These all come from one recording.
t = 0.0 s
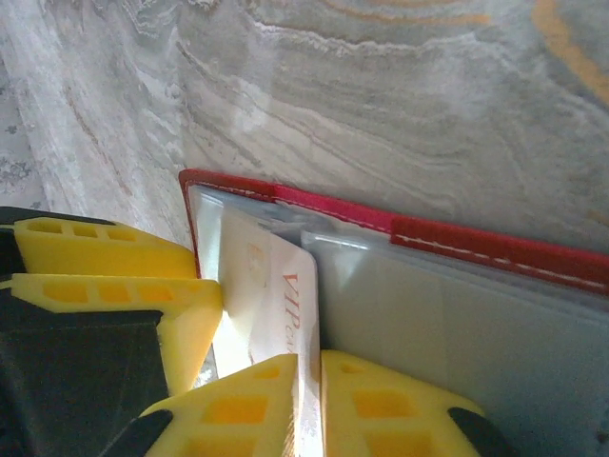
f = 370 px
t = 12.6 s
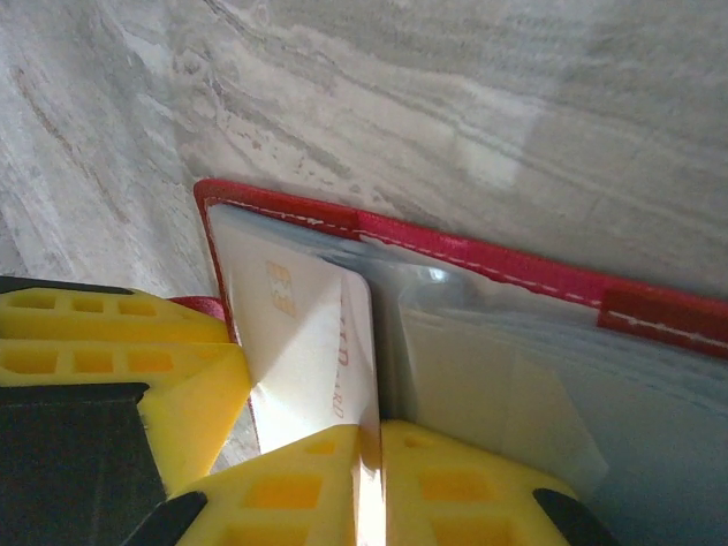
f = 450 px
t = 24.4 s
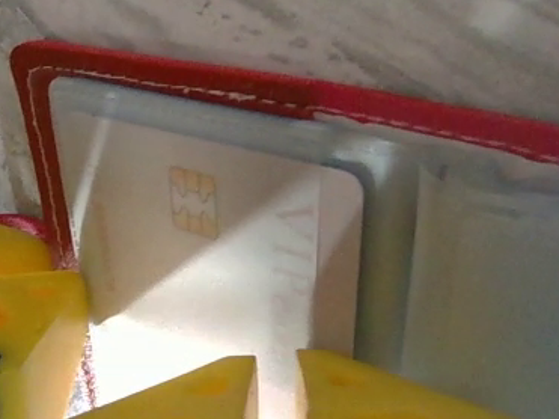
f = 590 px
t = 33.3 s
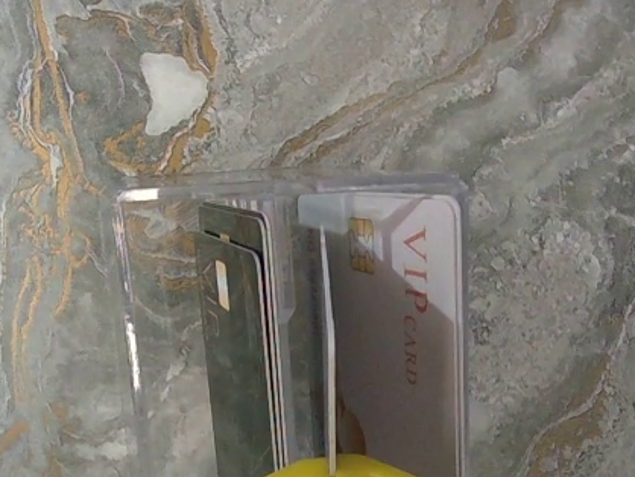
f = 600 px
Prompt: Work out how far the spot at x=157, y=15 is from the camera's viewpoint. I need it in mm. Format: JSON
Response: {"result_mm": 157}

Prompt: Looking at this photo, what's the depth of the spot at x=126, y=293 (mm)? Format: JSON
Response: {"result_mm": 167}

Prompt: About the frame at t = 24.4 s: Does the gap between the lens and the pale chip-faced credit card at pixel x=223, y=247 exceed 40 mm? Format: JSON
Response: {"result": true}

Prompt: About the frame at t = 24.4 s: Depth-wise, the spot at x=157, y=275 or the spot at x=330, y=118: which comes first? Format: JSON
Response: {"result": "spot at x=330, y=118"}

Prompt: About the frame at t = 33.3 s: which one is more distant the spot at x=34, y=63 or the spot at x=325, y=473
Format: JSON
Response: {"result": "spot at x=34, y=63"}

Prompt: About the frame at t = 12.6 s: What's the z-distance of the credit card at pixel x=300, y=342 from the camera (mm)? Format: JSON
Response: {"result_mm": 100}

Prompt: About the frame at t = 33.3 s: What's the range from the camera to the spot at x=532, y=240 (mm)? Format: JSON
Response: {"result_mm": 168}

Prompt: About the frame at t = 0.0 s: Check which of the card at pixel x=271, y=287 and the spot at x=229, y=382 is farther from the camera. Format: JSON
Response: {"result": "card at pixel x=271, y=287"}

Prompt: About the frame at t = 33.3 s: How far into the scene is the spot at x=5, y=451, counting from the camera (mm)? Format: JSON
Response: {"result_mm": 173}

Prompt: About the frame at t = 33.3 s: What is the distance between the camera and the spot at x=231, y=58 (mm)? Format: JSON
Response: {"result_mm": 159}

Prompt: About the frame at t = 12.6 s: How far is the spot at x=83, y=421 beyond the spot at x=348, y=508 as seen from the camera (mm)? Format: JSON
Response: {"result_mm": 27}

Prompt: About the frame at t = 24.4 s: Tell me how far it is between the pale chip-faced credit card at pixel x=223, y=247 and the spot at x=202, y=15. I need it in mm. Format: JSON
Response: {"result_mm": 35}

